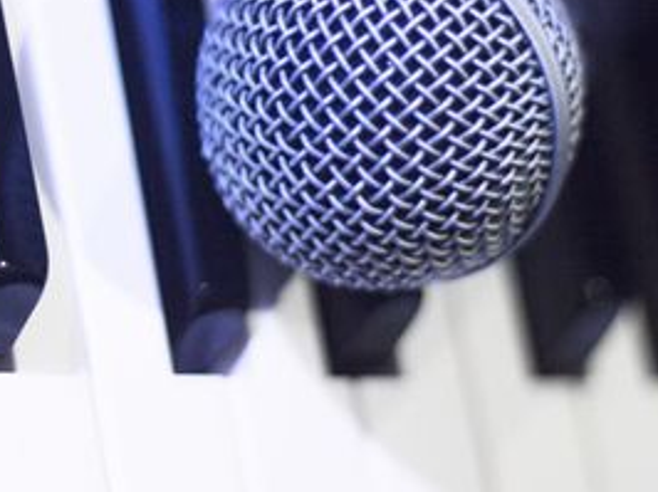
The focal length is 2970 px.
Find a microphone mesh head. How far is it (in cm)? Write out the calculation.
Location: (389, 95)
Edge pixels: (216, 184), (562, 11)
Size in the image = √((562 - 216)² + (184 - 11)²) = 387 px
Real size ≈ 4.9 cm
Depth = focal length · real size / size in the image = 2970 · 4.9 / 387 = 37.6 cm
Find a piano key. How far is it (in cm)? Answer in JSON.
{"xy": [154, 16], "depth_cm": 40.5}
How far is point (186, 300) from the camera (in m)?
0.395
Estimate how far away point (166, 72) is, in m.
0.402
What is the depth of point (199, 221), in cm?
39.9
